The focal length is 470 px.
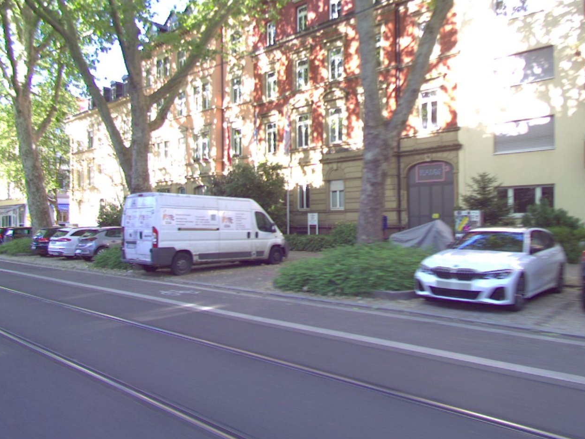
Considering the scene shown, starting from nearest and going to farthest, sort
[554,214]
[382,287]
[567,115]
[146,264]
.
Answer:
[382,287] < [146,264] < [554,214] < [567,115]

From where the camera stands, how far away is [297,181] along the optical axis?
27.5 metres

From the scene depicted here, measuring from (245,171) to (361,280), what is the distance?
16.3 metres

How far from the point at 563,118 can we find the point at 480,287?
13724 mm

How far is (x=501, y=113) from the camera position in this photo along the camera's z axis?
19.6m

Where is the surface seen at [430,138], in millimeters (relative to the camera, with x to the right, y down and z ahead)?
(6543, -3716, 21837)

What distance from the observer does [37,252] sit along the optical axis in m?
23.2

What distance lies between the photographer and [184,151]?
35117mm

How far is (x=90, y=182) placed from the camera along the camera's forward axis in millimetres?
47614

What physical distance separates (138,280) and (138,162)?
532 cm

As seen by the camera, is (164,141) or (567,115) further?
(164,141)

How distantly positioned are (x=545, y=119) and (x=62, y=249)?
21.3m

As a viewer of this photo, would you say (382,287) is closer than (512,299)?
No

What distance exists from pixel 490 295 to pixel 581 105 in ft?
45.4

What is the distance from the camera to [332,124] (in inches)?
1050

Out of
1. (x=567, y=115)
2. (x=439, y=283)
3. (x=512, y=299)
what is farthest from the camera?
(x=567, y=115)

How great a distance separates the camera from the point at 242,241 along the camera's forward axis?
1595cm

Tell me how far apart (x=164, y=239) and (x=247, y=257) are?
10.9 feet

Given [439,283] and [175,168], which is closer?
[439,283]

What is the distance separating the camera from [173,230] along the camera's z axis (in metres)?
14.0

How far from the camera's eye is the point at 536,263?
8330 mm

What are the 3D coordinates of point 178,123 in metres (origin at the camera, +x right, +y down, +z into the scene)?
(-8.58, -7.06, 35.40)

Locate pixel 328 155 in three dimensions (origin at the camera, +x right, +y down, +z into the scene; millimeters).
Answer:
(2040, -3451, 25787)
